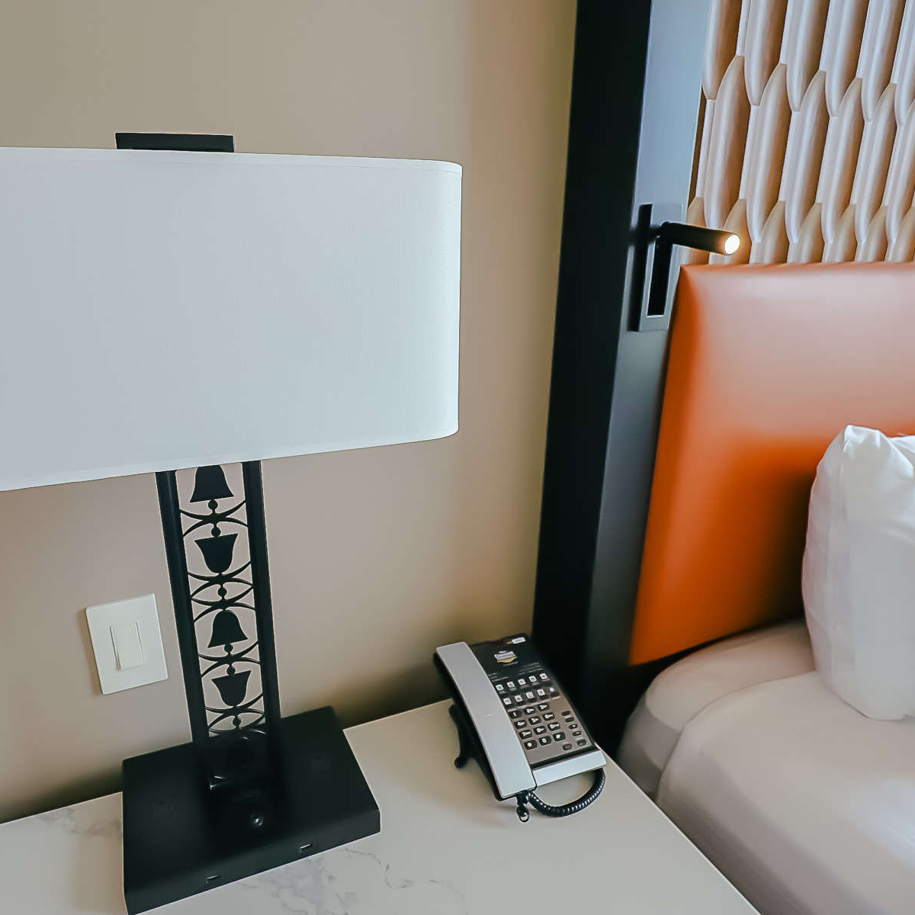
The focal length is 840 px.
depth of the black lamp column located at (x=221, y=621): 828 millimetres
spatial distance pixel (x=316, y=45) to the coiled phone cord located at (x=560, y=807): 786 millimetres
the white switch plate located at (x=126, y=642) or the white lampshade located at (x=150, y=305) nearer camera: The white lampshade
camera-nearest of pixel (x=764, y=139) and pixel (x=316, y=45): Pixel (x=316, y=45)
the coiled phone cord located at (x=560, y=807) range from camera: 860 millimetres
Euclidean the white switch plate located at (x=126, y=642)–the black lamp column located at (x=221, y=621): 131 millimetres
